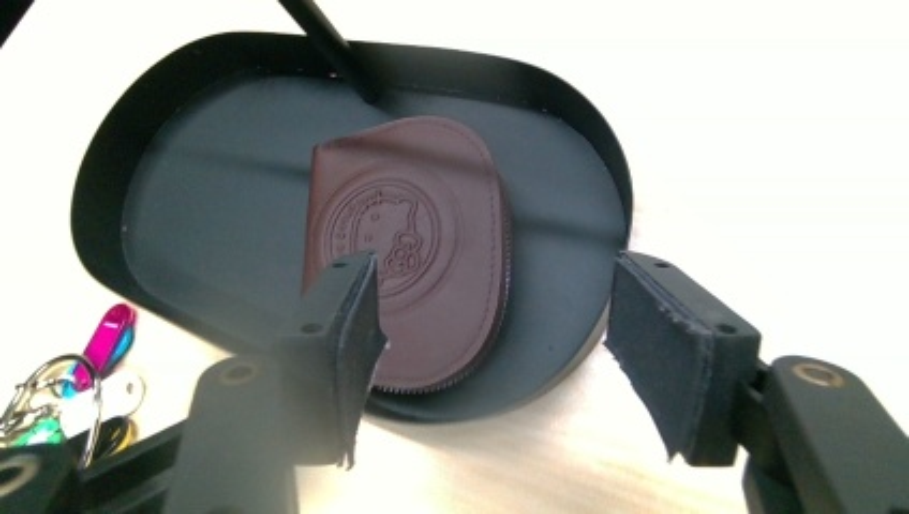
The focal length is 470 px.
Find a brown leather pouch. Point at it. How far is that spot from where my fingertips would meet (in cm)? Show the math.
Where the fingertips would meet: at (490, 283), depth ≈ 11.2 cm
Brown leather pouch: at (408, 202), depth ≈ 18.2 cm
Ahead = object depth - fingertip depth = 18.2 - 11.2 = 7.0 cm
Right of the fingertips ≈ -2.7 cm
Down from the fingertips ≈ -2.8 cm
Distance = sqrt(ahead^2 + right^2 + down^2) = sqrt(7.0^2 + (-2.7)^2 + (-2.8)^2) = 8.0 cm
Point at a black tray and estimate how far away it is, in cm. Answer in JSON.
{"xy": [191, 191], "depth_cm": 26.7}
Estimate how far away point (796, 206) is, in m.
0.169
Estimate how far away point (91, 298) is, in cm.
26.5
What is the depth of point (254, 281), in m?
0.233
